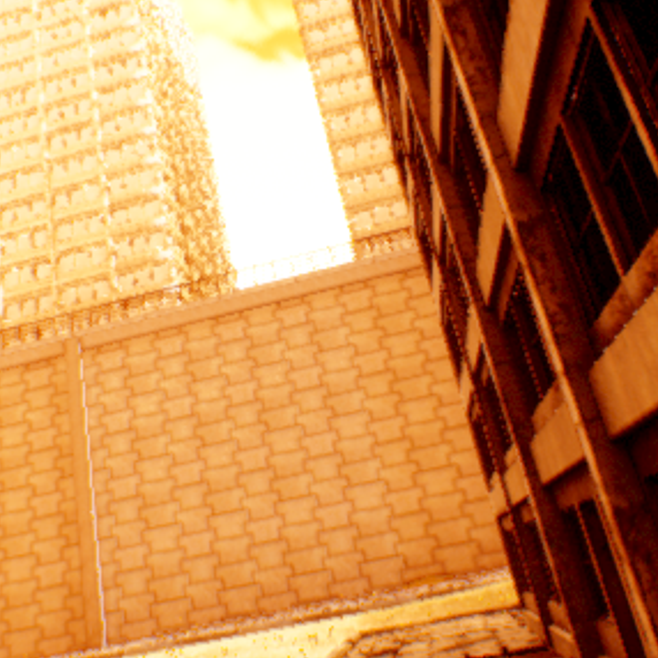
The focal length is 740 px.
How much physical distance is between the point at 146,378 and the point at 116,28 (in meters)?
37.7

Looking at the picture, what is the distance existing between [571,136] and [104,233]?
188 ft

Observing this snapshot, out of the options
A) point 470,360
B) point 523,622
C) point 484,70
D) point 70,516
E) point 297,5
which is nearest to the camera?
point 484,70

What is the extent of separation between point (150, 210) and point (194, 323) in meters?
17.8

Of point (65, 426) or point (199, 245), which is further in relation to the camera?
point (199, 245)

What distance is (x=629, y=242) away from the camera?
19.8ft

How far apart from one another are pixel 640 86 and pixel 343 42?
6104 centimetres

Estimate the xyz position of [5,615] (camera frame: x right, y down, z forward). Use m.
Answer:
(-18.98, 16.60, 42.54)

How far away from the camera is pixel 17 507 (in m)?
44.3

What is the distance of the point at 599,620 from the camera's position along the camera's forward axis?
434 inches

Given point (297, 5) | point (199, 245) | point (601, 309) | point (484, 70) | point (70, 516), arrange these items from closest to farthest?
1. point (601, 309)
2. point (484, 70)
3. point (70, 516)
4. point (297, 5)
5. point (199, 245)

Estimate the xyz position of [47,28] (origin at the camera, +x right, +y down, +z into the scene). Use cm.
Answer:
(-2700, -2871, 6671)

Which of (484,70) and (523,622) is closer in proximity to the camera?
(484,70)

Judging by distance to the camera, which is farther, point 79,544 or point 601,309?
point 79,544

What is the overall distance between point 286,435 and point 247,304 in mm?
8528

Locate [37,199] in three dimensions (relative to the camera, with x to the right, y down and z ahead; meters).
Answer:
(-25.37, -11.35, 61.42)

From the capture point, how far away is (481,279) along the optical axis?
12506 millimetres

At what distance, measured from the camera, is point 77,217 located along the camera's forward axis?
198 feet

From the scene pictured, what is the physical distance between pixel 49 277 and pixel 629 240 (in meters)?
59.0

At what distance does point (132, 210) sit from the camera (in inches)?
2359

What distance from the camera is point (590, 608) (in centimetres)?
1140

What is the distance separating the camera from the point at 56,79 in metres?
64.9

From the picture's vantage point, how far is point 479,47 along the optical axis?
28.7 feet
